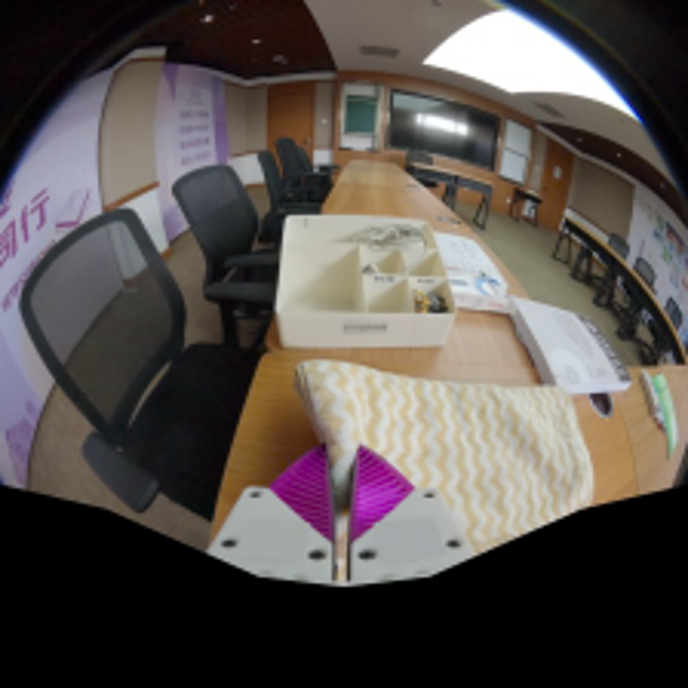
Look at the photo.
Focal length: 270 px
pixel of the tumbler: Not in this picture.
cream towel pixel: x=462, y=437
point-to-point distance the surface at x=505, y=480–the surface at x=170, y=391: 767 millimetres.
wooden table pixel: x=284, y=394
